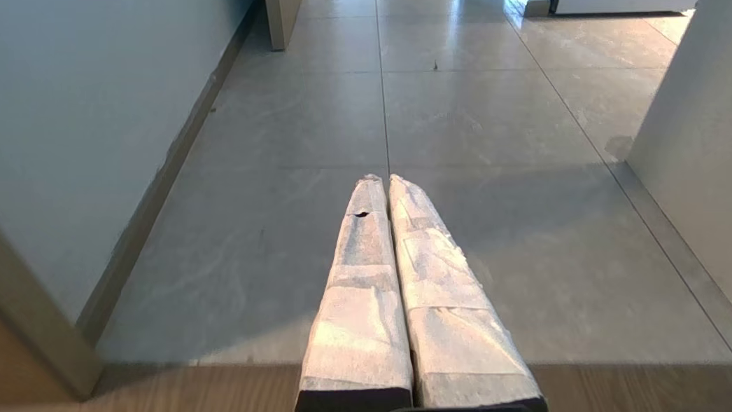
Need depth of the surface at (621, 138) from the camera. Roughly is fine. Somewhere near 56 in.
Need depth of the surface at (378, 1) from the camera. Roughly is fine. Somewhere near 95 in.
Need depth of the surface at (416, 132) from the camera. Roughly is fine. Somewhere near 57 in.
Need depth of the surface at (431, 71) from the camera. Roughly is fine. Somewhere near 70 in.
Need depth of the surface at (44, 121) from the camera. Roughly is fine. Somewhere near 29 in.
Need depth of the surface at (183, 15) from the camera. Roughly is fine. Somewhere near 53 in.
